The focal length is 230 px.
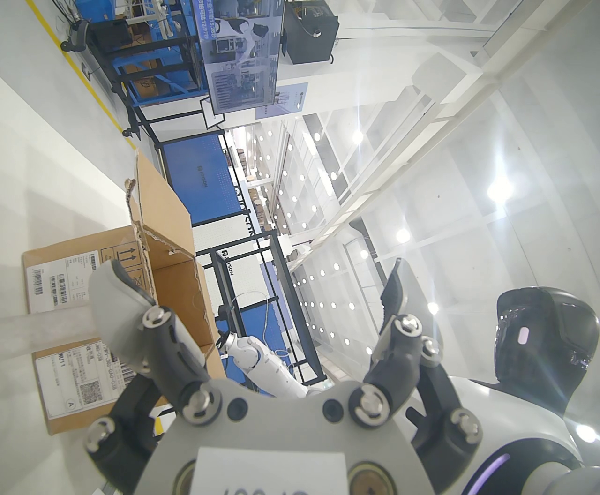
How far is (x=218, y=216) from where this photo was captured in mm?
3452

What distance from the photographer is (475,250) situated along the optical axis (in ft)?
15.34

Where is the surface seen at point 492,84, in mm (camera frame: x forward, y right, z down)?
(3883, 3939, -3196)

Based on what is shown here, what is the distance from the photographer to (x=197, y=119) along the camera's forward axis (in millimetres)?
3465

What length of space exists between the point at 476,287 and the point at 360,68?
4983 mm

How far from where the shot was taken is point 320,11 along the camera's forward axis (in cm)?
276.4

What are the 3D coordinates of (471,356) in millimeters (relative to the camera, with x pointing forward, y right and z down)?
(4793, 4146, 2341)

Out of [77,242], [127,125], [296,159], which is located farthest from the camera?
[296,159]

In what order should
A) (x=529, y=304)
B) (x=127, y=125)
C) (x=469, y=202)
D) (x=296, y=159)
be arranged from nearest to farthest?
(x=529, y=304)
(x=127, y=125)
(x=469, y=202)
(x=296, y=159)

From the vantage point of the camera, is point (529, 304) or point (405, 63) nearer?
point (529, 304)

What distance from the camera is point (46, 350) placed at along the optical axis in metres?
0.25

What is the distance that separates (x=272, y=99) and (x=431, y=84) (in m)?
3.04

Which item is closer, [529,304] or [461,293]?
[529,304]

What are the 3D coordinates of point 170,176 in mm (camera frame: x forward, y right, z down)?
(3547, -1855, -1204)

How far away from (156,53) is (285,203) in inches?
166.65

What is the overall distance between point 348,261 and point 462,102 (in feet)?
13.97

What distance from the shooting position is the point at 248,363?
72.8 centimetres

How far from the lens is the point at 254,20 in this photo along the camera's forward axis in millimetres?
1919

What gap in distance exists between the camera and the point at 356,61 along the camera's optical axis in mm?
3384

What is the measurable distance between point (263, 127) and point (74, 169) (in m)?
5.64

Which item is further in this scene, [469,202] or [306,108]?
[469,202]

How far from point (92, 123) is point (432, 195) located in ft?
19.86

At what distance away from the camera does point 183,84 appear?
9.158ft
